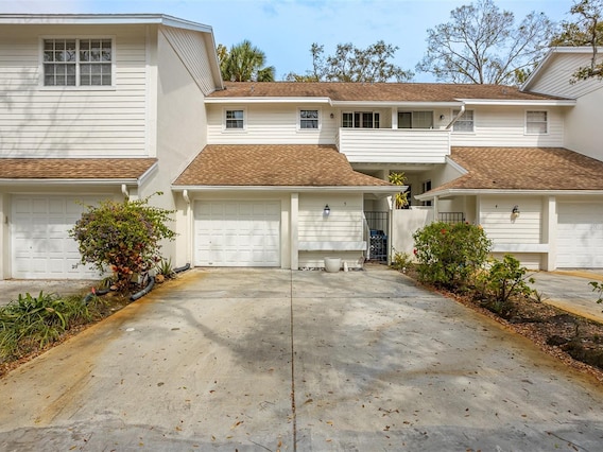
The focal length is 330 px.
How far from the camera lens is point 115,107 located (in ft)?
27.3

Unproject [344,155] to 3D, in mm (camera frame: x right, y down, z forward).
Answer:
(1574, -2620, 12469)

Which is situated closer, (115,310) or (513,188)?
(115,310)

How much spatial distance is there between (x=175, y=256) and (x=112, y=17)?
614 centimetres

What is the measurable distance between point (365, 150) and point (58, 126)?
31.8 feet

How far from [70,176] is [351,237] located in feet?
24.7

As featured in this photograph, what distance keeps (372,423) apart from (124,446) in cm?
186

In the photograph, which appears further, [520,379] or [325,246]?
[325,246]

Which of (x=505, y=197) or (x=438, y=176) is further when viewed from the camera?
(x=438, y=176)

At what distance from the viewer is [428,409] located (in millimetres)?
2891

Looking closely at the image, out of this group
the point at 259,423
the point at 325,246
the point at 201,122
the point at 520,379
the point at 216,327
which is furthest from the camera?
the point at 201,122

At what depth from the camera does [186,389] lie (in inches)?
123

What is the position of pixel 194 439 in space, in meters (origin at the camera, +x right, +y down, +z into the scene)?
(-0.79, 1.59, 2.45)

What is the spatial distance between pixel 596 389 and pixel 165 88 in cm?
990

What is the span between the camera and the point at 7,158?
825 centimetres

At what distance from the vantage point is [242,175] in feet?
33.6

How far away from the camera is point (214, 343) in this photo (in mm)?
4273

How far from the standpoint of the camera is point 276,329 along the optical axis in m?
4.78

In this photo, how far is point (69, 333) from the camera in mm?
4542

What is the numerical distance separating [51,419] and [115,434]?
2.11ft

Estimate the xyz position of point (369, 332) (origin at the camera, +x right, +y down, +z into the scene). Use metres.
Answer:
(0.95, 1.50, 4.74)

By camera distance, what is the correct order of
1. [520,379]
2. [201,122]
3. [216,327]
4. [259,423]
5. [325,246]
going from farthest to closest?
[201,122] > [325,246] > [216,327] > [520,379] > [259,423]

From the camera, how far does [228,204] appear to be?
10.2 metres
